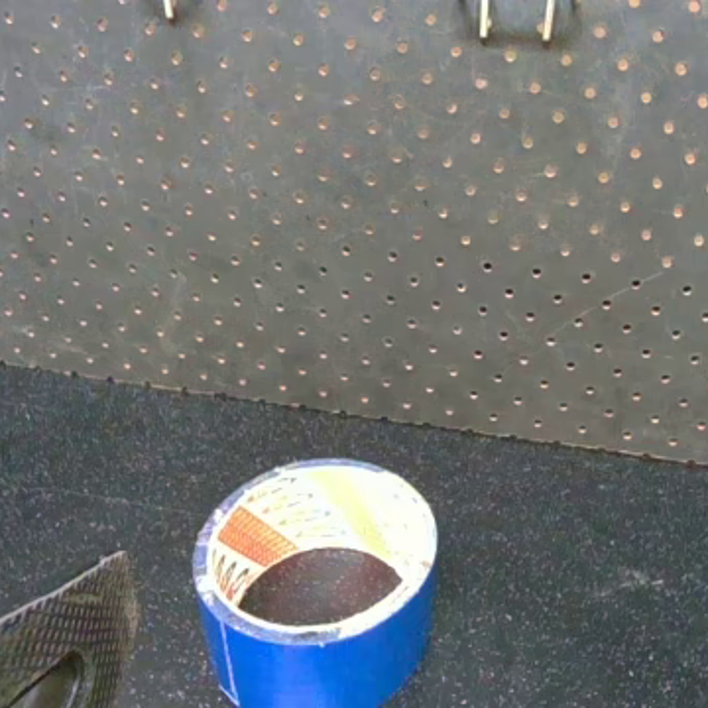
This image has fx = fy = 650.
* **fingertips to the tape roll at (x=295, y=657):** 129 mm.
